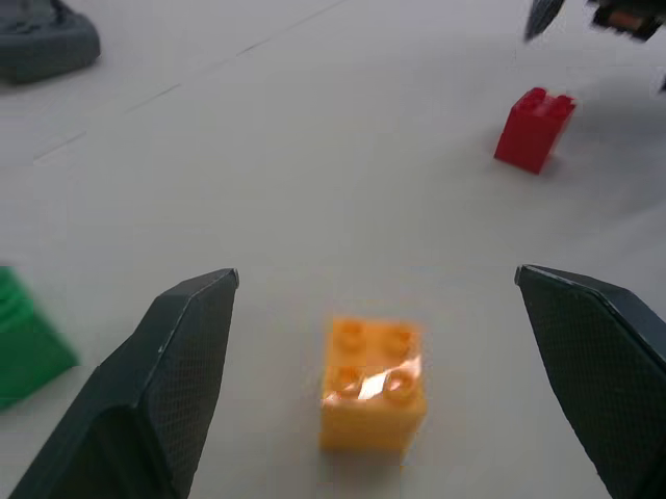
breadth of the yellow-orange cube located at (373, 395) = 3.1 cm
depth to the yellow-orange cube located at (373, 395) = 12.5 cm
